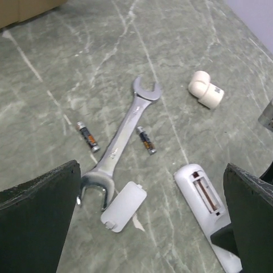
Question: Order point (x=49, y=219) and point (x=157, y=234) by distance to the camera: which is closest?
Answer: point (x=49, y=219)

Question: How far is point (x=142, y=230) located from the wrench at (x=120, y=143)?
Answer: roughly 110mm

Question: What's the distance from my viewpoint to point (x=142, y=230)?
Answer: roughly 279mm

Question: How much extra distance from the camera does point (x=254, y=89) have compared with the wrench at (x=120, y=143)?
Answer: roughly 194mm

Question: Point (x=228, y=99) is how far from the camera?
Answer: roughly 459mm

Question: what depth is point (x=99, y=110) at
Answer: roughly 340mm

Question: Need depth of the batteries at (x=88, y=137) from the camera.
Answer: roughly 305mm

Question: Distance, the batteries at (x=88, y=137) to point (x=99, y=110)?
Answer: roughly 51mm

